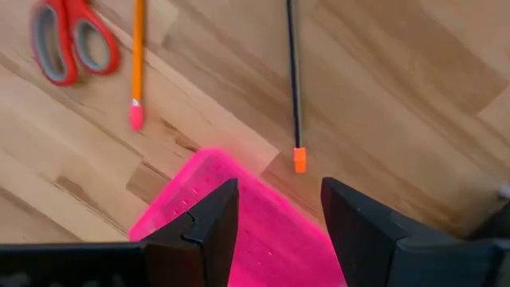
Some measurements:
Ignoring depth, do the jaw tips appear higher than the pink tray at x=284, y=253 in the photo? Yes.
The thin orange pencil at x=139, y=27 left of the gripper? Yes.
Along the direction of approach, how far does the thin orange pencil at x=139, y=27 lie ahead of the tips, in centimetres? 14.6 cm.
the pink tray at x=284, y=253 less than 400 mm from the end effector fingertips Yes.
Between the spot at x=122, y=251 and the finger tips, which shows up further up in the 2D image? The finger tips.
